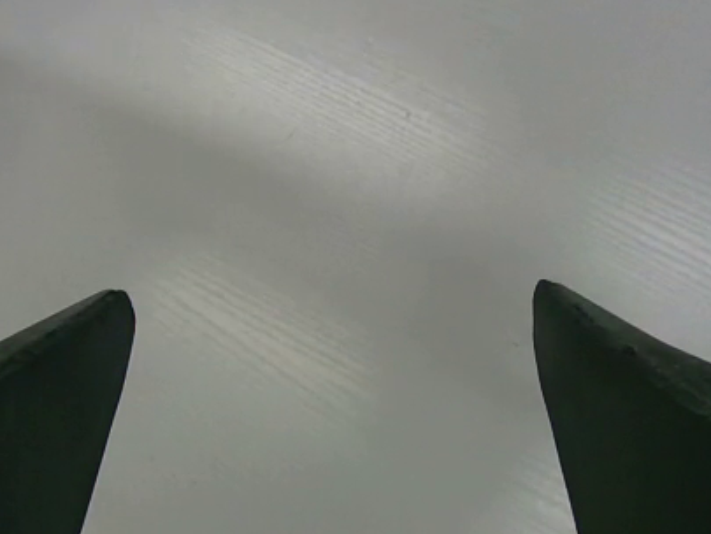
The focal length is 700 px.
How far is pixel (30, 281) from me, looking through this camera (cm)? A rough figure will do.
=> 44 centimetres
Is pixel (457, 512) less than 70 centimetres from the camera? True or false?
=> true
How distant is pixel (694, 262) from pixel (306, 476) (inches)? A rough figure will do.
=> 9 inches
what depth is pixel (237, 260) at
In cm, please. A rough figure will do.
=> 40 centimetres
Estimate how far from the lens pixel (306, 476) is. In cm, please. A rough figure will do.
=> 39 centimetres
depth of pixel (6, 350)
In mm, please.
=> 105 millimetres
